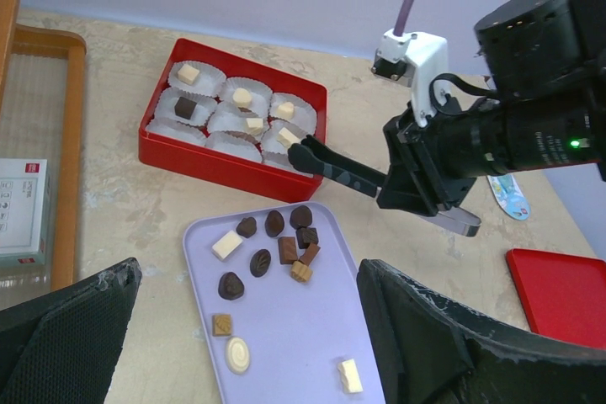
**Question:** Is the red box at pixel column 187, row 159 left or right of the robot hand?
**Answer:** left

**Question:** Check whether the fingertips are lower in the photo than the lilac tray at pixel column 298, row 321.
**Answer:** no

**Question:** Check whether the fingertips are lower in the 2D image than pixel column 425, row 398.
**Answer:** no

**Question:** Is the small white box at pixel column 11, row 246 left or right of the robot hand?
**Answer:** left

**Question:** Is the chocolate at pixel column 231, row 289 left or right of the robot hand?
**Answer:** left

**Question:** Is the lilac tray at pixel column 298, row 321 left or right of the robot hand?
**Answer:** right

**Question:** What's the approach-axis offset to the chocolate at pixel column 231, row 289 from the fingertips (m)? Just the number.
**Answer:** 0.129

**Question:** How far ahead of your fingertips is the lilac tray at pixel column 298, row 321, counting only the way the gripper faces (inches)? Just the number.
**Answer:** 4.4

